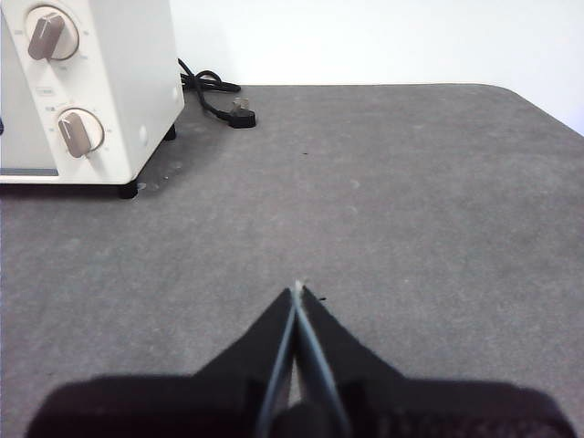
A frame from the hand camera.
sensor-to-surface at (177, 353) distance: 25.4 centimeters
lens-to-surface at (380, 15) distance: 68.1 centimeters
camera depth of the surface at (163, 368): 24.5 centimeters
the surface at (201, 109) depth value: 62.0 centimeters
